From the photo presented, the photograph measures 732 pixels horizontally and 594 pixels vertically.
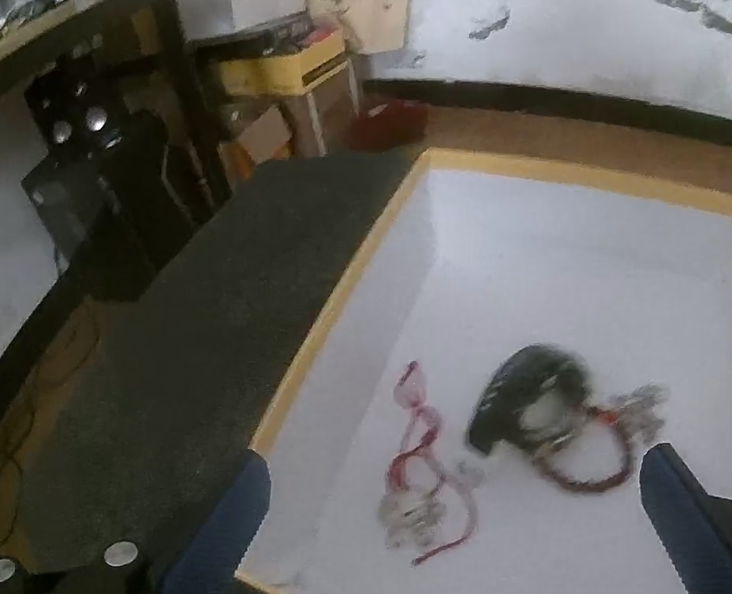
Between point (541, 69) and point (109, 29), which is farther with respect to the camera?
point (541, 69)

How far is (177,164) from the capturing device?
3.400ft

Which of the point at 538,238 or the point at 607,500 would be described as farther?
the point at 538,238

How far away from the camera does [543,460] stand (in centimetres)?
27.8

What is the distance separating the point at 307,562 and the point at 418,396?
13.7 centimetres

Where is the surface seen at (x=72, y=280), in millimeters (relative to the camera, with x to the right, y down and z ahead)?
(-833, -53, 1185)

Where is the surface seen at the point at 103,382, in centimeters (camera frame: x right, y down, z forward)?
(-24.6, 7.4, 39.7)

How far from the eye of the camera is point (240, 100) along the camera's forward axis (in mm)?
1286

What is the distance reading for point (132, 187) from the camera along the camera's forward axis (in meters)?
0.937

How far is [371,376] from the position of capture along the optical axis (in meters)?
0.328

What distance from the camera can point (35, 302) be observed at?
1093 mm

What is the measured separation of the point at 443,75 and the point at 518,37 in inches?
12.06

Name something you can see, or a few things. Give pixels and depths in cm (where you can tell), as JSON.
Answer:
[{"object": "black watch", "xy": [528, 390], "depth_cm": 25.7}, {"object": "dark red beaded bracelet", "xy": [587, 477]}, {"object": "thin red cord necklace", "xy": [421, 461]}, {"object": "dark table mat", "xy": [149, 374], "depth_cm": 39.3}, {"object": "black-framed desk", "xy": [15, 35]}]

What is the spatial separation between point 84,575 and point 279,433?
16.5 cm

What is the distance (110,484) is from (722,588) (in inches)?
15.23

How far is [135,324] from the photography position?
1.450ft

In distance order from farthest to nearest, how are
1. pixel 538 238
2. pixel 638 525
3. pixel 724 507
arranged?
pixel 538 238, pixel 638 525, pixel 724 507

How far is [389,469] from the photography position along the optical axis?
0.974 ft
